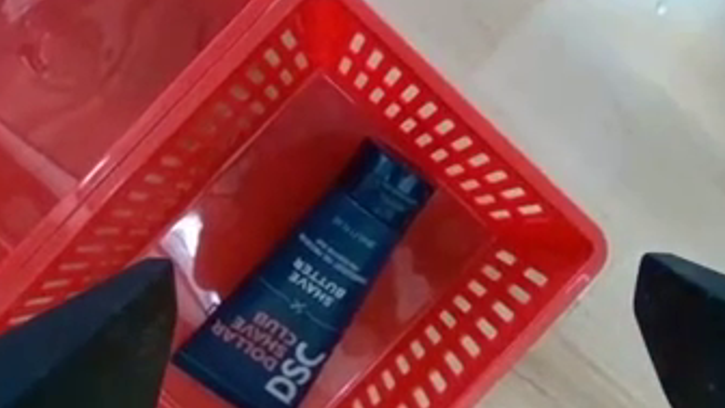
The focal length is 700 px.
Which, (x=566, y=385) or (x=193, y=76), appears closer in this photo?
(x=193, y=76)

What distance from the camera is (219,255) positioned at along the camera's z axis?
0.801 feet

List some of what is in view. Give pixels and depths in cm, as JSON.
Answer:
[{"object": "dark blue tube", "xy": [316, 298], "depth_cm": 22.8}]

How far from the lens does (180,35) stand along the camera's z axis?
0.240 metres

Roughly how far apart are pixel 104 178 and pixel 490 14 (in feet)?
0.469

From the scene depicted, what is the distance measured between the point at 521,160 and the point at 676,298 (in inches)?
3.86

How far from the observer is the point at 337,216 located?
0.725 feet

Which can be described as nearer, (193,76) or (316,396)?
(193,76)

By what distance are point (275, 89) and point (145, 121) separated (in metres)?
0.053

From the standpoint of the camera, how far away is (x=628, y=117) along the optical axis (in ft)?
0.830

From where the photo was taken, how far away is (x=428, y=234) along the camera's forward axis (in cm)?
24.8

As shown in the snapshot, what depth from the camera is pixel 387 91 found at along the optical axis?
0.218 metres

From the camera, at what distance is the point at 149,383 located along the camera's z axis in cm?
9.6

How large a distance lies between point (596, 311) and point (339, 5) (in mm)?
146

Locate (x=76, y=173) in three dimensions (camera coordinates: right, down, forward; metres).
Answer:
(-0.099, -0.011, 0.241)

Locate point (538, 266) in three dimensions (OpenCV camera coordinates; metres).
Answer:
(0.054, 0.019, 0.216)

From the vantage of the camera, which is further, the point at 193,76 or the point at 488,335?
the point at 488,335

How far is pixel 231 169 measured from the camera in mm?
242
